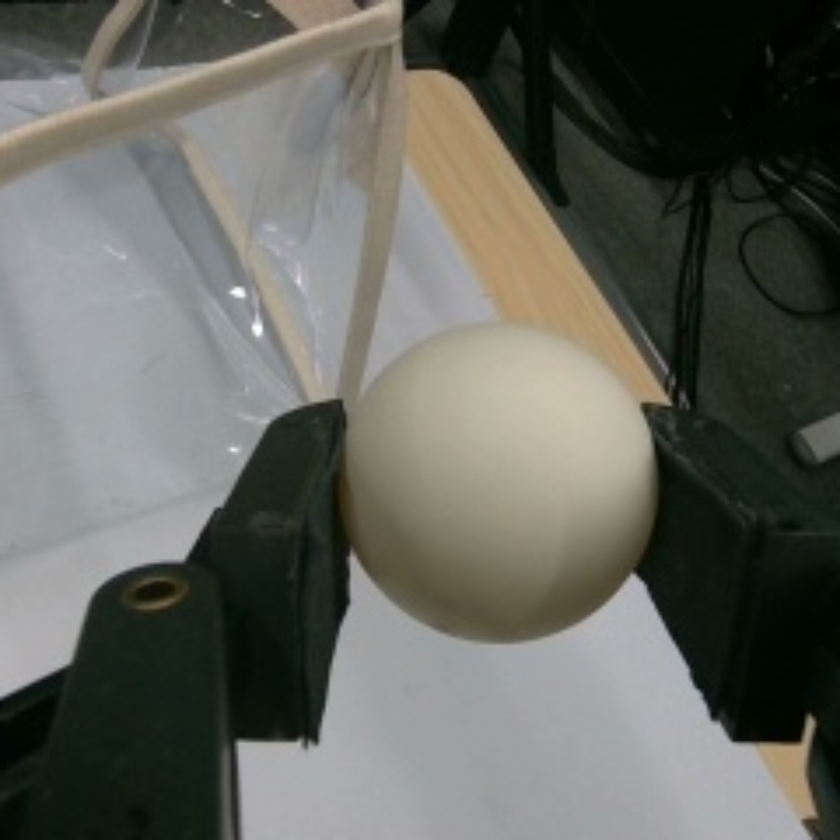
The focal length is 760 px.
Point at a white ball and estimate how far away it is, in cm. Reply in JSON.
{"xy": [498, 463], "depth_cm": 8.5}
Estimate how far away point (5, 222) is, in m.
0.373
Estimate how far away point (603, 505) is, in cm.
8.6
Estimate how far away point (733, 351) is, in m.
1.423
